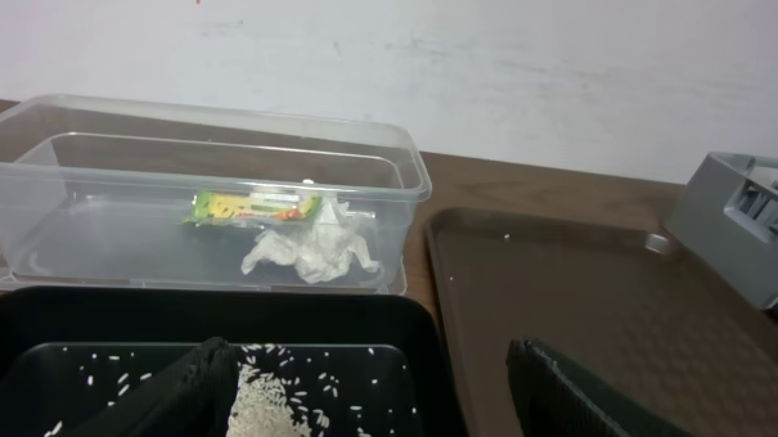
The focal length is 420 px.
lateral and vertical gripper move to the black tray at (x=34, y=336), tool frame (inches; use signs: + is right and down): -8.4, 4.5
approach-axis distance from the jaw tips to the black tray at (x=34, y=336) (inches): 5.0
